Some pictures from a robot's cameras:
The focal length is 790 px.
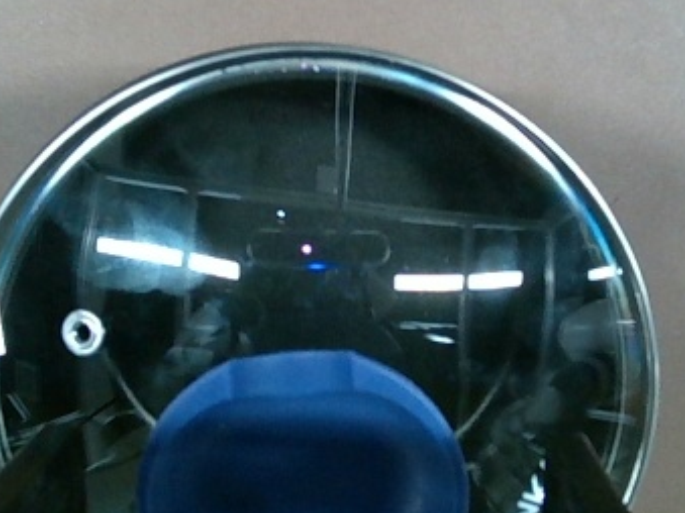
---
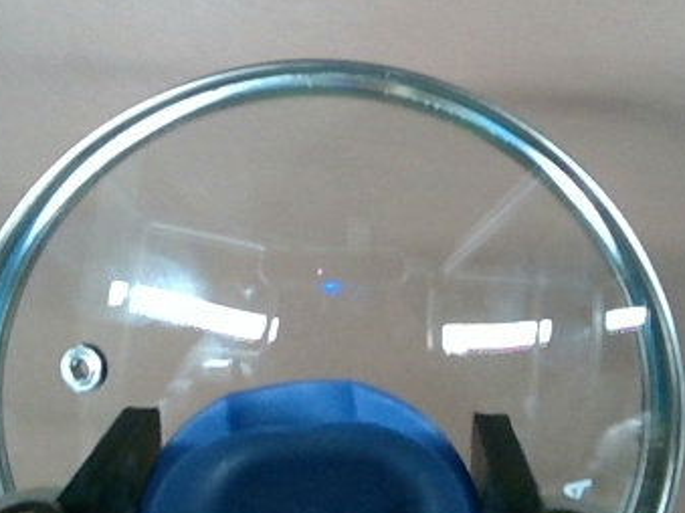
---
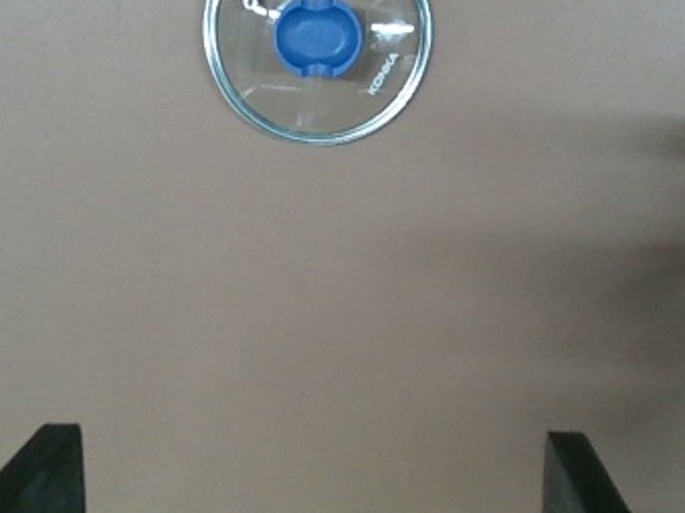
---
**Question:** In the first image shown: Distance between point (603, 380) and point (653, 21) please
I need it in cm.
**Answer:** About 13.3cm.

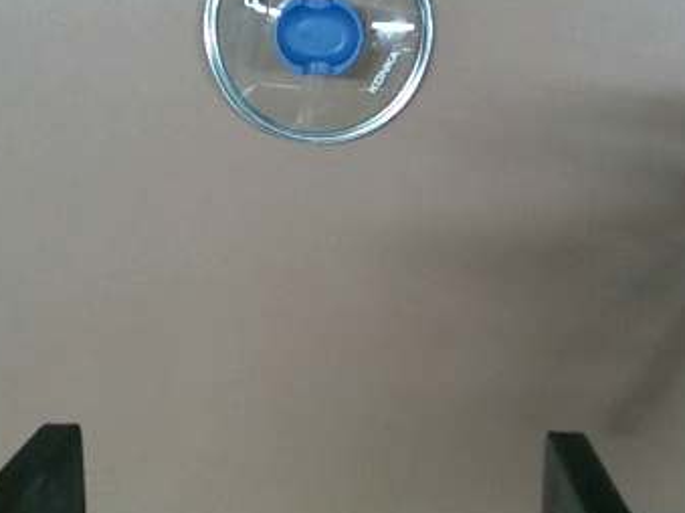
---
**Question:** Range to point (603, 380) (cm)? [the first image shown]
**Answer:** That's 19.4cm.

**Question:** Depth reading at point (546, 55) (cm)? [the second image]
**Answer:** Roughly 33.0cm from the viewpoint.

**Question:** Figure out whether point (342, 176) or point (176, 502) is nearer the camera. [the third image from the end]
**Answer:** That's point (176, 502).

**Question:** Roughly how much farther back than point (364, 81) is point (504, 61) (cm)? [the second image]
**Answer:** I'd say 15.1cm.

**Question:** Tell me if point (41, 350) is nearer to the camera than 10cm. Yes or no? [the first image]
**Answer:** No

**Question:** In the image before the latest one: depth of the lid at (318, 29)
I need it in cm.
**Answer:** 53.6cm, roughly.

